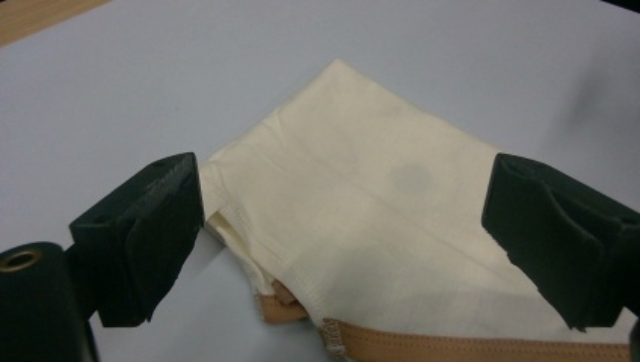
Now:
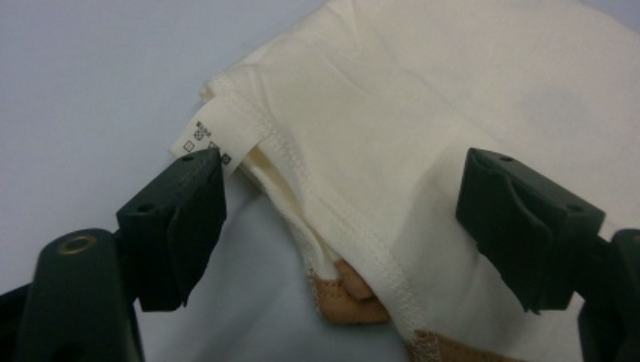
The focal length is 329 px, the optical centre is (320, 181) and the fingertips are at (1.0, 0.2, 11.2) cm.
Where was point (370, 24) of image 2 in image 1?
[291, 132]
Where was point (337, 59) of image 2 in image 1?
[270, 154]
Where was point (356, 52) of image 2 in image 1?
[283, 149]
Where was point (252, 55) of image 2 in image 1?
[214, 155]
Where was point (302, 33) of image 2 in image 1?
[247, 140]
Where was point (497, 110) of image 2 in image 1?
[375, 179]
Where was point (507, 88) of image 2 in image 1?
[381, 165]
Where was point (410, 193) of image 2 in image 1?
[319, 235]
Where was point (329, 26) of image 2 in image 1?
[264, 134]
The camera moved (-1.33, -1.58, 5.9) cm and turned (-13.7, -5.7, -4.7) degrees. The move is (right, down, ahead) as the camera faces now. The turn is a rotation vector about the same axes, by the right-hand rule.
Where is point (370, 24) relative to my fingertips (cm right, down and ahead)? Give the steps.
Match in image 1: (291, 132)
Lens distortion: small
With the camera's turn undone = (291, 132) rotated by (13.7, 5.7, 4.7) degrees = (331, 46)
Disparity in x = 331 - 370 = -39 px
Pixels from centre = 331 - 320 = 11 px
Depth = (focal length × move right - pixels from centre × move ahead) / disparity = (329 × (-1.33) - 11 × 5.9) / (-39) = (-437.57 - 64.9) / (-39) = -502.47 / (-39) = 12.9 cm
Right of the camera = (x - centre x) × depth / focal length = (370 - 320) × 12.9 / 329 = 2.0 cm
Down from the camera = (y - centre y) × depth / focal length = (24 - 181) × 12.9 / 329 = -6.2 cm
From the fingertips = (right, down, depth) - fingertips = (2.0, -6.2, 12.9) - (1.0, 0.2, 11.2) = (1.0, -6.4, 1.7) cm
Between the fingers? no
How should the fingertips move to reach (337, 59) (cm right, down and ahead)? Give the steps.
Match in image 1: (270, 154)
Lens distortion: small
With the camera's turn undone = (270, 154) rotated by (13.7, 5.7, 4.7) degrees = (307, 69)
Disparity in x = 307 - 337 = -30 px
Pixels from centre = 307 - 320 = -13 px
Depth = (focal length × move right - pixels from centre × move ahead) / disparity = (329 × (-1.33) - (-13) × 5.9) / (-30) = (-437.57 - (-76.7)) / (-30) = -360.87 / (-30) = 12.0 cm
Right of the camera = (x - centre x) × depth / focal length = (337 - 320) × 12.0 / 329 = 0.6 cm
Down from the camera = (y - centre y) × depth / focal length = (59 - 181) × 12.0 / 329 = -4.4 cm
From the fingertips = (right, down, depth) - fingertips = (0.6, -4.4, 12.0) - (1.0, 0.2, 11.2) = (-0.4, -4.6, 0.8) cm
Between the fingers? no
